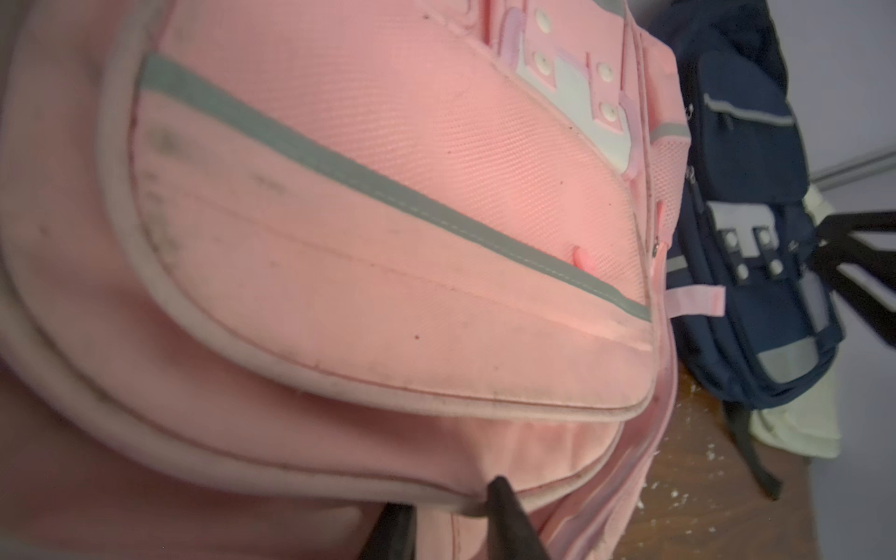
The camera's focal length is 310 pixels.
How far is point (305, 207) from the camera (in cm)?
7.8
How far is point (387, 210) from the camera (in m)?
0.090
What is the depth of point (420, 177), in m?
0.100
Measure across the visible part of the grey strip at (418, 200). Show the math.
Physical size ~ 21.3 cm
Opposite edges: (144, 68), (649, 311)
Size in pixels = sqrt((649 - 144)**2 + (311 - 68)**2) = 560 px
